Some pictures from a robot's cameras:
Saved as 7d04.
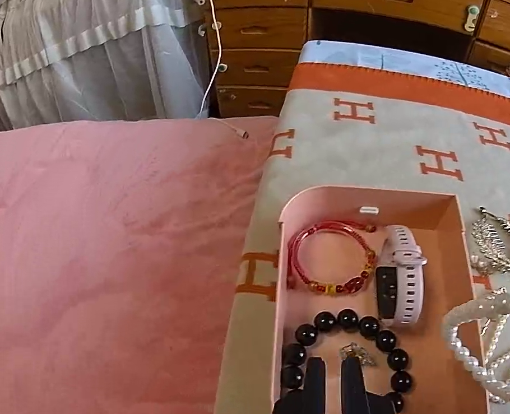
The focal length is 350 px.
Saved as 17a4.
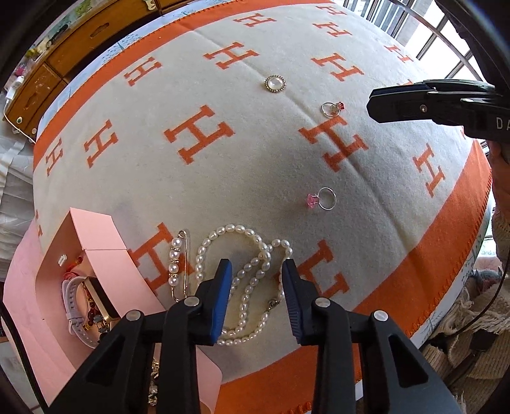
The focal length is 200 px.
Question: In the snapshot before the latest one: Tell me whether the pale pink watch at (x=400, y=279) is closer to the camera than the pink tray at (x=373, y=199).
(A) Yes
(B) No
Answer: A

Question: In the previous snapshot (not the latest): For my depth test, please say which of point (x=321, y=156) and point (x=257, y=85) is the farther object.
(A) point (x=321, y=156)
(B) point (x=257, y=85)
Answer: B

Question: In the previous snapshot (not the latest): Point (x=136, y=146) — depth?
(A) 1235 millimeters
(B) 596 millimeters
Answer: B

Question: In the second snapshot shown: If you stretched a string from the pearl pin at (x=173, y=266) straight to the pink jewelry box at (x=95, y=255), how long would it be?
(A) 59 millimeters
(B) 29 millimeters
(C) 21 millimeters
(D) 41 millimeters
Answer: A

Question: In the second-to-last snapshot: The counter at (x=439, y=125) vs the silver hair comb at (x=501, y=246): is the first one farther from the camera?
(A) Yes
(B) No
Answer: A

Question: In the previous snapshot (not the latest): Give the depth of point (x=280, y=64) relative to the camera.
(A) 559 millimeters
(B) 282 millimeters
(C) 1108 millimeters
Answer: C

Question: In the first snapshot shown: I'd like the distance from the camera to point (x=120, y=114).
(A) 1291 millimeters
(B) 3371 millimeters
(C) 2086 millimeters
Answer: A

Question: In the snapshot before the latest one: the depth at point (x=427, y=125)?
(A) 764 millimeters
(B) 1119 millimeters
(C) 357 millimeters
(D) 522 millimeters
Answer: C

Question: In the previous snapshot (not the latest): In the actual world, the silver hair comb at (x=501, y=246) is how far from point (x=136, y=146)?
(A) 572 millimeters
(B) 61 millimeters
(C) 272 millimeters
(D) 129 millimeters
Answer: A

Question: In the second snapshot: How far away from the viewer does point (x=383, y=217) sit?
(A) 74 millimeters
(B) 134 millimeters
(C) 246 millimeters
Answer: B

